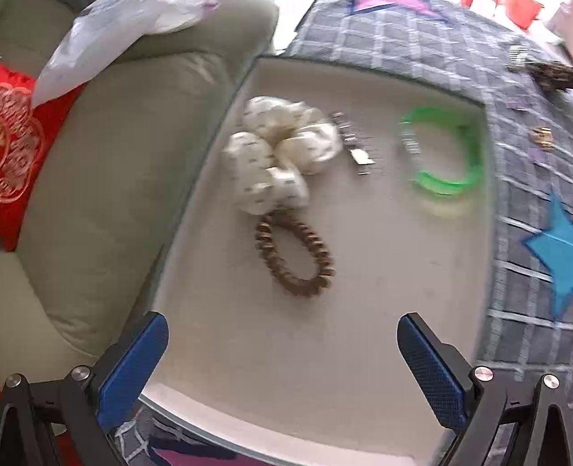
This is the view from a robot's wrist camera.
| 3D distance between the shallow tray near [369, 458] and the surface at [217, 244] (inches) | 7.7 |
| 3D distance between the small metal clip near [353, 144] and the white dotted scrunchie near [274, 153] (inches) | 2.5 |
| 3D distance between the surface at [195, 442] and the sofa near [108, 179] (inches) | 14.5 |
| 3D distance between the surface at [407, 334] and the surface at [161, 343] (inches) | 3.9 |
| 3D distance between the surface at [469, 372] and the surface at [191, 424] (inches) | 6.5 |
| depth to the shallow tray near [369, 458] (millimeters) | 141 |
